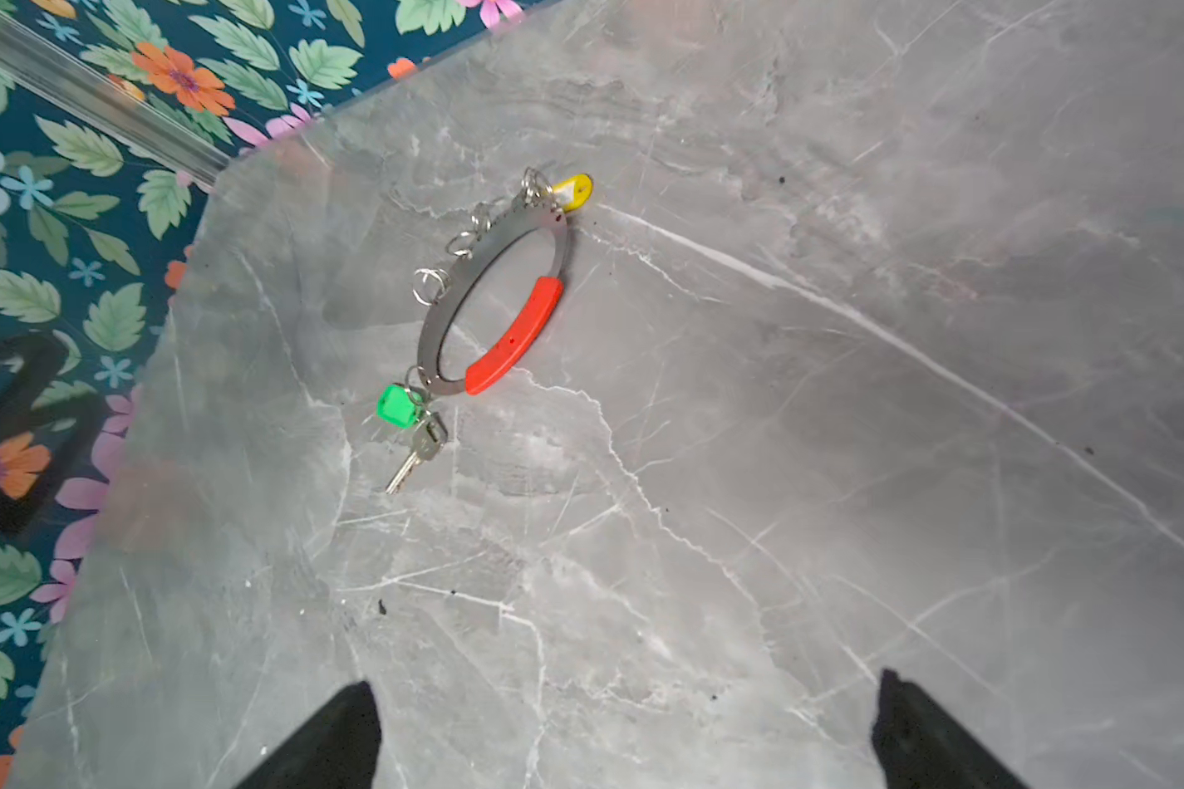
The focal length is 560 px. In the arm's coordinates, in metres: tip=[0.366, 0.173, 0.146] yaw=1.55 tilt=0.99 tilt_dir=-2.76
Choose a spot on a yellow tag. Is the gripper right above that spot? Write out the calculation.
Yellow tag: at (573, 191)
Where the gripper would land: (811, 679)
Gap right in the image ≈ -0.102 m
Gap up in the image ≈ 0.244 m
Image right, in the arm's axes = (cos(yaw), sin(yaw)) = (cos(1.55), sin(1.55)) = (0.021, 1.000)
Image up, in the arm's axes = (-sin(yaw), cos(yaw)) = (-1.000, 0.021)
Move = gap right × image right + gap up × image up = -0.102 × (0.021, 1.000) + 0.244 × (-1.000, 0.021) = (-0.246, -0.097) m
New position = tip + move = (0.366, 0.173) + (-0.246, -0.097) = (0.120, 0.076) m
Distance to move = √((-0.246)² + (-0.097)²) = 0.264 m
Lined up (within 0.02 m)? 0.264 ≥ 0.02, so no
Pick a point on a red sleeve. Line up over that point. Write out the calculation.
Red sleeve: at (515, 336)
Where the gripper would land: (811, 679)
Gap right in the image ≈ -0.137 m
Gap up in the image ≈ 0.160 m
Image right, in the arm's axes = (cos(yaw), sin(yaw)) = (cos(1.55), sin(1.55)) = (0.021, 1.000)
Image up, in the arm's axes = (-sin(yaw), cos(yaw)) = (-1.000, 0.021)
Move = gap right × image right + gap up × image up = -0.137 × (0.021, 1.000) + 0.160 × (-1.000, 0.021) = (-0.163, -0.134) m
New position = tip + move = (0.366, 0.173) + (-0.163, -0.134) = (0.203, 0.039) m
Distance to move = √((-0.163)² + (-0.134)²) = 0.211 m
Already lined up (within 0.02 m)? 0.211 ≥ 0.02, so no
